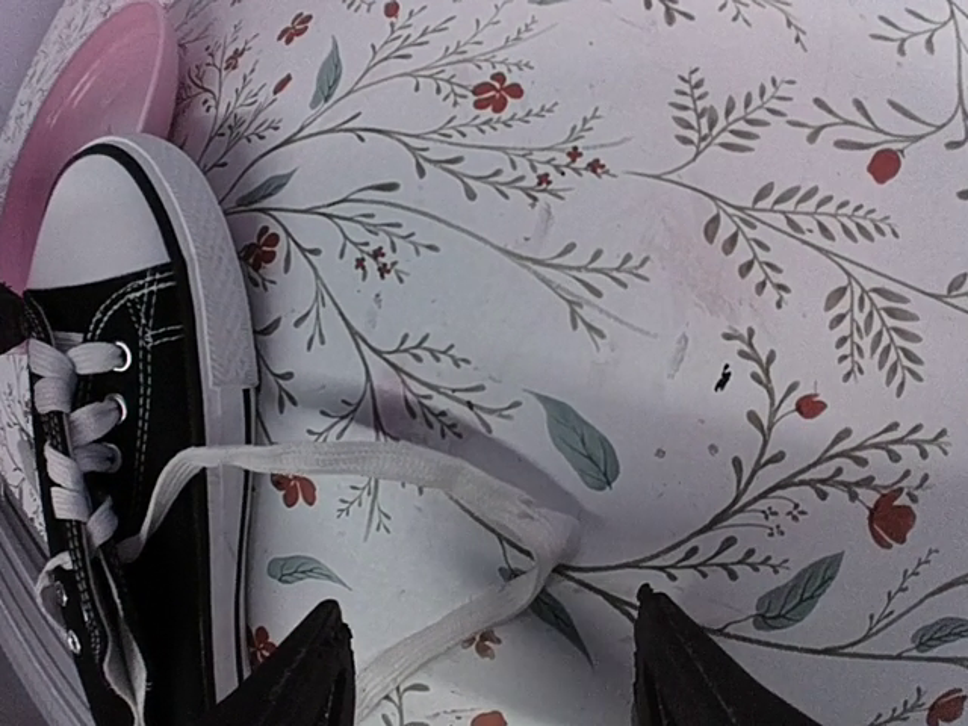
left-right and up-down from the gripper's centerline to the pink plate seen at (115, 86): 212 millimeters left, 138 millimeters up
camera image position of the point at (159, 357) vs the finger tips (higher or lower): higher
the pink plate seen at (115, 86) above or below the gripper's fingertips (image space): above
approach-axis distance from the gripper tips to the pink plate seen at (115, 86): 197 millimeters
